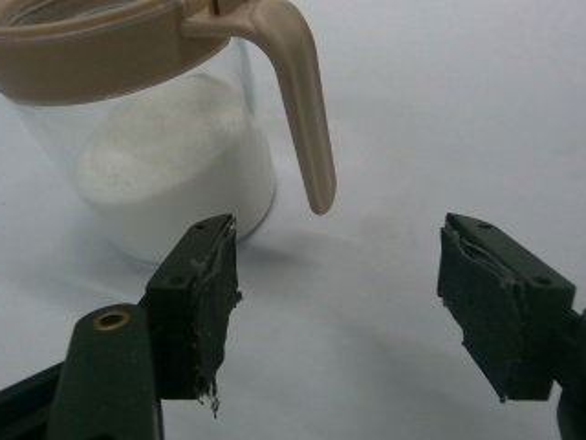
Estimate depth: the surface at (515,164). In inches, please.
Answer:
It's 6.9 inches away.
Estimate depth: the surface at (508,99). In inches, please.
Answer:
It's 8.2 inches away.
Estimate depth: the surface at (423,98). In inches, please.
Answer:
It's 8.7 inches away.
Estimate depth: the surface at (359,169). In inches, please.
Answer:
It's 7.4 inches away.
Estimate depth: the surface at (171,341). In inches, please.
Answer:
It's 2.7 inches away.
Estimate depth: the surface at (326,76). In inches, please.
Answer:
It's 9.9 inches away.
